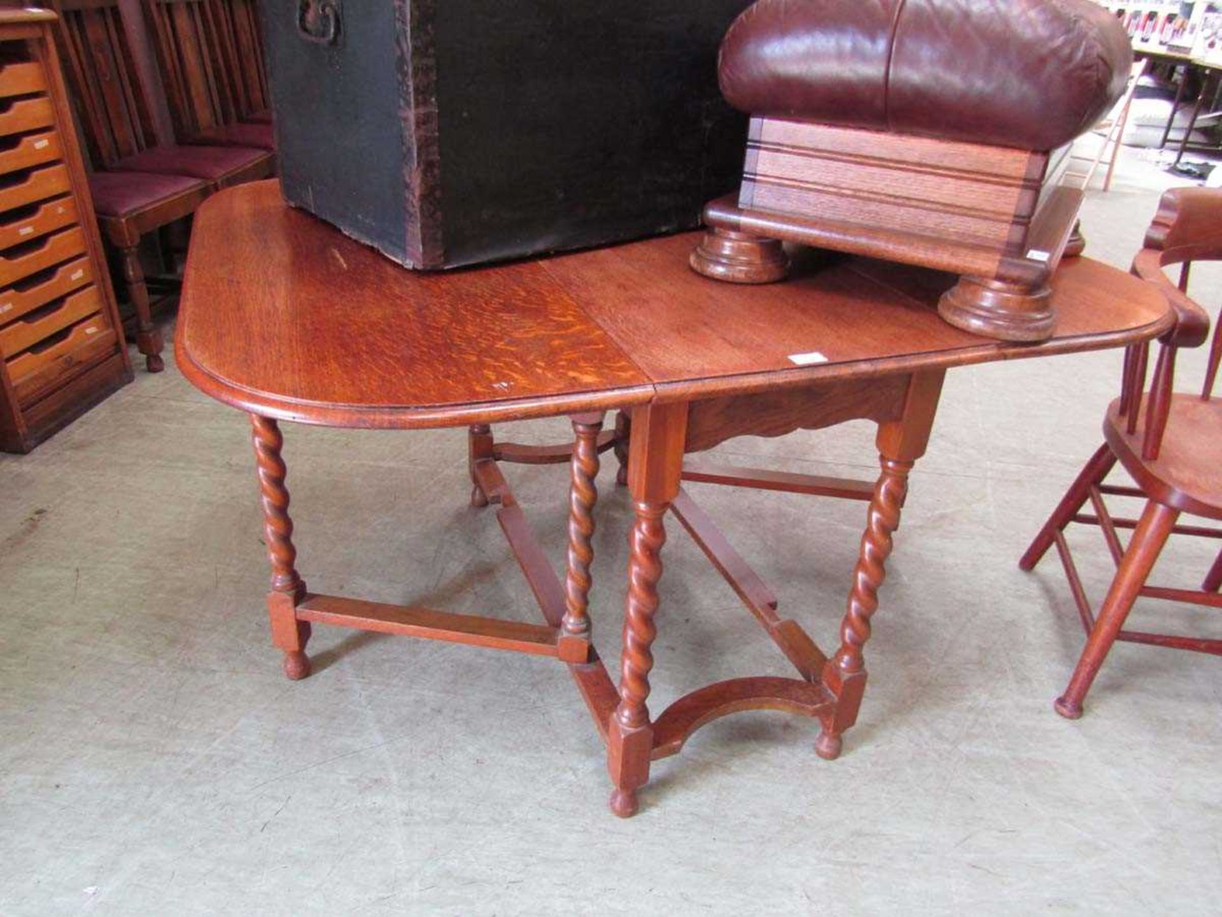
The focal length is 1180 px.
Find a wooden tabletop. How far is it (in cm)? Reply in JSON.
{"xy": [565, 321], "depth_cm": 143.4}
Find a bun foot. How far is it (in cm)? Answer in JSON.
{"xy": [998, 309], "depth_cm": 140.9}
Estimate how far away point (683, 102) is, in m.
1.622
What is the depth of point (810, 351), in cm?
139.6
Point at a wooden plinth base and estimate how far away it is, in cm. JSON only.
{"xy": [983, 268], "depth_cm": 139.4}
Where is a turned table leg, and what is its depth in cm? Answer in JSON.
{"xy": [641, 598], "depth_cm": 168.7}
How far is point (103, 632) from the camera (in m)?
2.190
